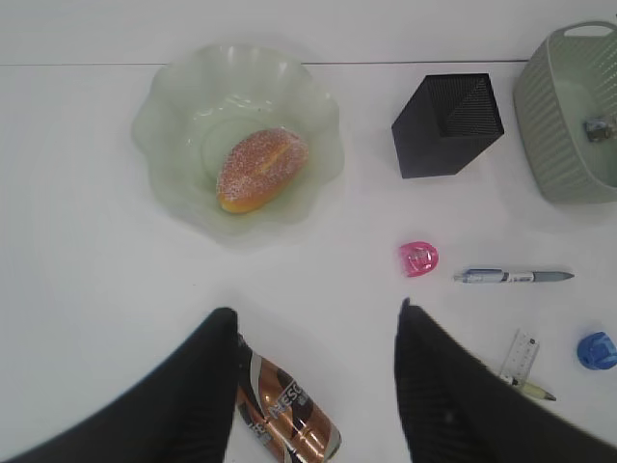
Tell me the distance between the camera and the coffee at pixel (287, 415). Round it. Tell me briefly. Around 41 centimeters.
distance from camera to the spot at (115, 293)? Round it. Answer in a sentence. It's about 48 centimeters away.
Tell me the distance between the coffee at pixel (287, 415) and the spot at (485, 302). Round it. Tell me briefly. Looks like 26 centimeters.
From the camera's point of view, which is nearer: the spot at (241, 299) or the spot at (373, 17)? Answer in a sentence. The spot at (241, 299) is closer to the camera.
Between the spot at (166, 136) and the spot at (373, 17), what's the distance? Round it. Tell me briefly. 32 centimeters or so.
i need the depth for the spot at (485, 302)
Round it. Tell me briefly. Close to 54 centimeters.
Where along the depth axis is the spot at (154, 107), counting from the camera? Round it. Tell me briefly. Around 49 centimeters.
